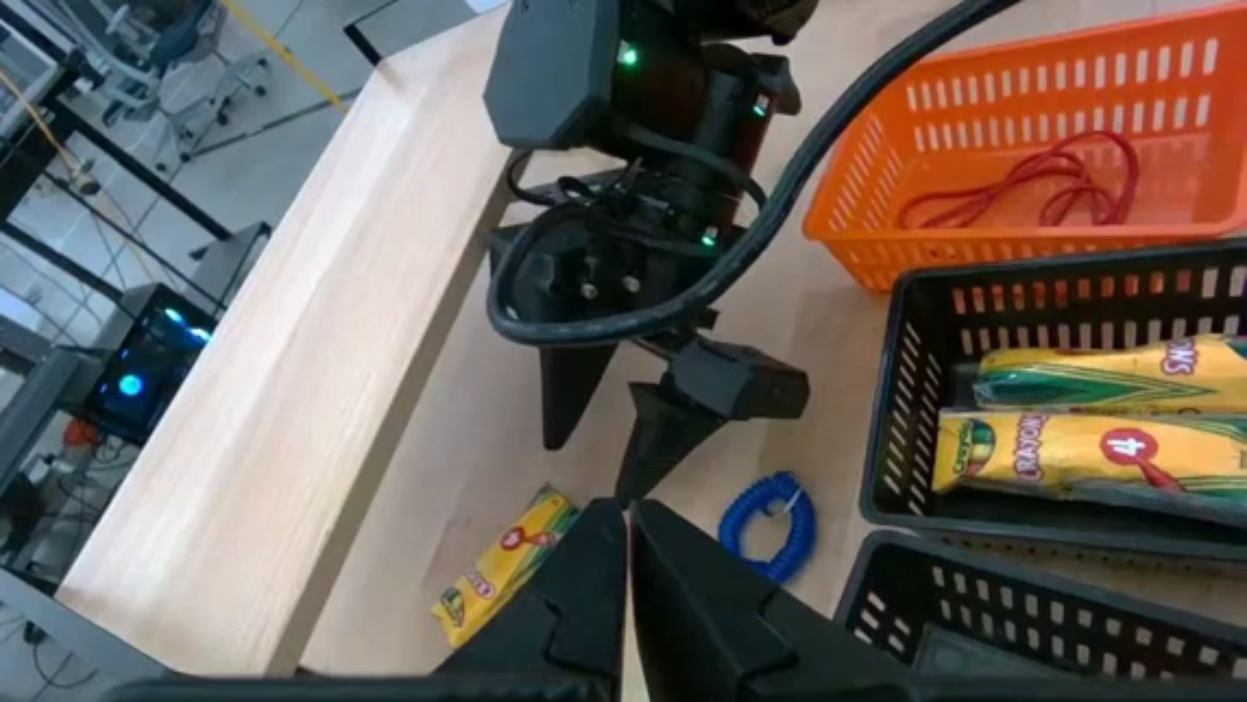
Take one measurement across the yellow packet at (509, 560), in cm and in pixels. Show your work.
Actual size: about 9.6 cm
Opposite edges: (444, 630), (567, 499)
Size in pixels = sqrt((567 - 444)^2 + (630 - 499)^2) = 180 px
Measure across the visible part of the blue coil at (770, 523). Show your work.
Actual size: about 4.2 cm
Opposite edges: (741, 494), (806, 559)
Size in pixels = sqrt((806 - 741)^2 + (559 - 494)^2) = 92 px
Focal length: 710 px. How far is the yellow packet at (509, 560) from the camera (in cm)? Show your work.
Depth = focal length * actual size / size in pixels = 710 * 9.6 / 180 = 37.9 cm
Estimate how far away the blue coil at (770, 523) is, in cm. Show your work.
Depth = focal length * actual size / size in pixels = 710 * 4.2 / 92 = 32.4 cm
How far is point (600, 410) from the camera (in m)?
0.420
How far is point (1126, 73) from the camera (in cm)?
30.4
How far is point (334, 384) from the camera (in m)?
0.311
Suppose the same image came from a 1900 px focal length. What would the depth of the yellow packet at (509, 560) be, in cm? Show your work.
Depth = focal length * actual size / size in pixels = 1900 * 9.6 / 180 = 101.3 cm
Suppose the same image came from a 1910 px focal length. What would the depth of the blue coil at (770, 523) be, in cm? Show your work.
Depth = focal length * actual size / size in pixels = 1910 * 4.2 / 92 = 87.2 cm
